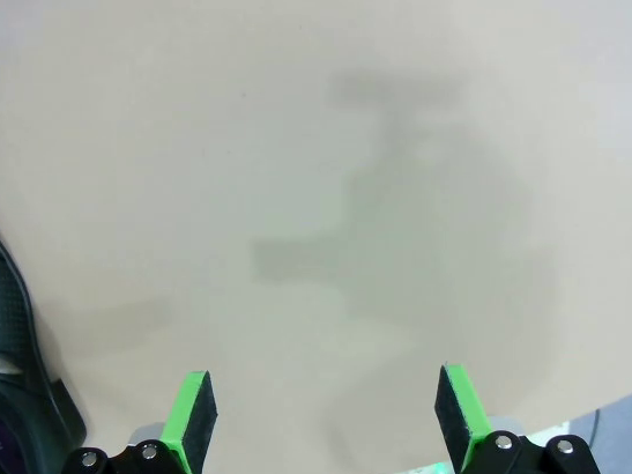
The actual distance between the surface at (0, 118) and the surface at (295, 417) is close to 0.349 meters.
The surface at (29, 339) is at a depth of 0.280 meters.
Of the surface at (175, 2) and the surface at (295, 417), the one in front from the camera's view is the surface at (175, 2).
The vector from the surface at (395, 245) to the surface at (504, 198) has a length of 0.089 meters.
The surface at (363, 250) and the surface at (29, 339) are 0.278 meters apart.
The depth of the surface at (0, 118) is 0.263 meters.
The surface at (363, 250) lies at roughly 0.291 meters from the camera.
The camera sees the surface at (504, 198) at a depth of 0.284 meters.
